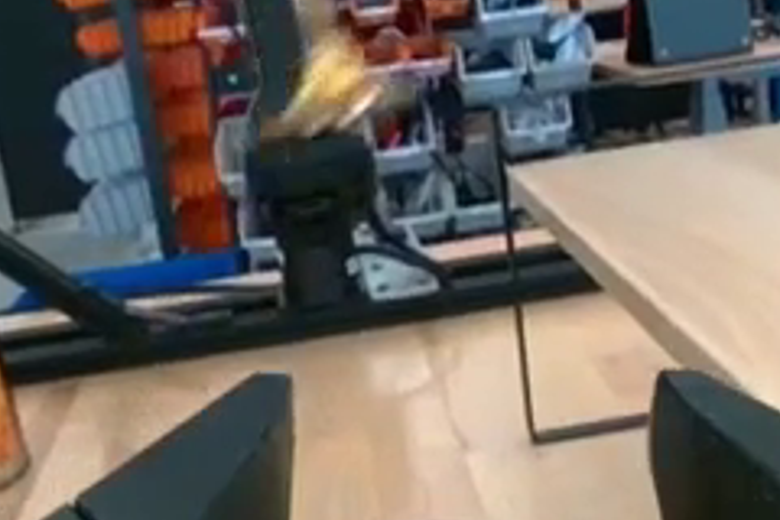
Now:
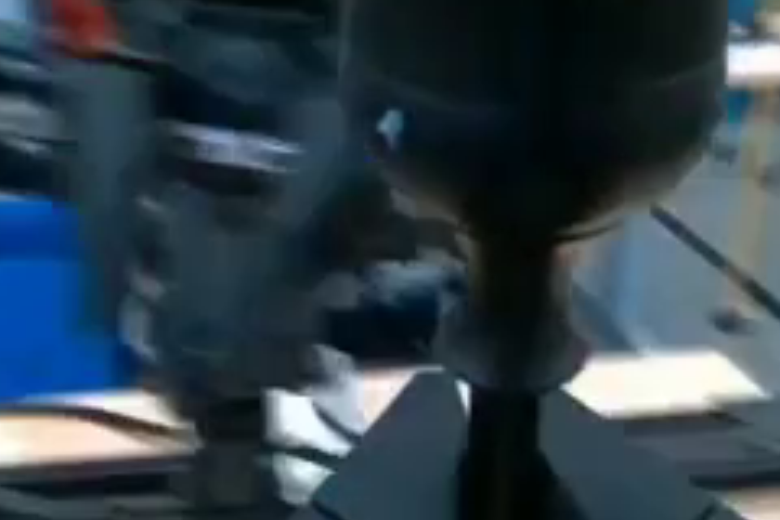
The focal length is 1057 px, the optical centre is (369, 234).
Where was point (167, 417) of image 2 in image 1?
[272, 280]
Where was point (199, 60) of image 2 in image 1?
moved
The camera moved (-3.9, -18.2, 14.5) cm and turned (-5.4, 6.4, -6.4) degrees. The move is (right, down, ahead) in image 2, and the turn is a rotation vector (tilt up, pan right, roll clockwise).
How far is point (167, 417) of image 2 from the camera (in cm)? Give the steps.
Same point in image 1: (272, 280)
Lens distortion: small
With the camera's turn undone = (272, 280) rotated by (5.4, -6.4, 6.4) degrees = (152, 162)
Parallax in y = 162 − 417 = -255 px
Pixels from centre = 162 − 234 = -72 px
Depth = (focal length × move down − pixels from centre × move ahead) ÷ parallax = (1057 × (-18.2) − (-72) × 14.5) ÷ (-255) = (-19237.4 − (-1044)) ÷ (-255) = -18193.4 ÷ (-255) = 71.3 cm
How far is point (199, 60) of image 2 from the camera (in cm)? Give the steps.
Same point in image 1: it moved, so can't triangulate
Depth by eye ≈ 30.3 cm
